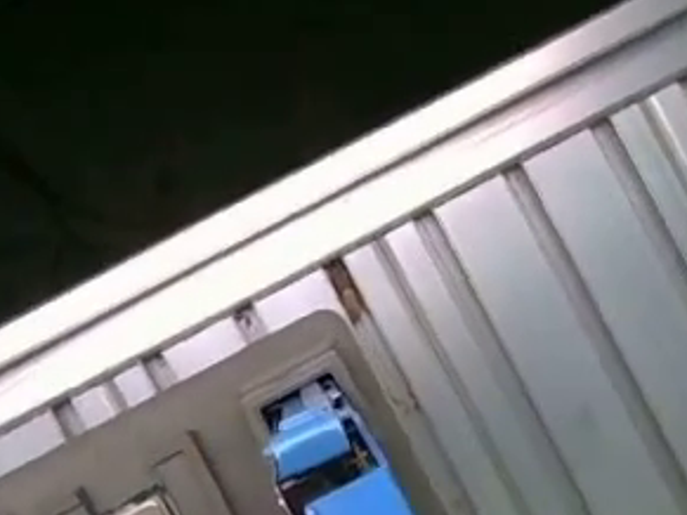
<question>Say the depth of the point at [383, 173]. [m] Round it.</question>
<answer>It's about 0.37 m away.</answer>
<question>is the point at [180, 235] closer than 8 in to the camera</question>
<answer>No.</answer>
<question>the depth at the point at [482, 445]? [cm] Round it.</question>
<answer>Maybe 37 cm.</answer>
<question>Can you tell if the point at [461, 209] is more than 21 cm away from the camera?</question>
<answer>Yes.</answer>
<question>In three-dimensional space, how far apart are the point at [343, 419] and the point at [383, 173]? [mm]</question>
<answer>173 mm</answer>
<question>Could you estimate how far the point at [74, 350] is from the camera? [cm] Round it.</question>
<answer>Its depth is about 36 cm.</answer>
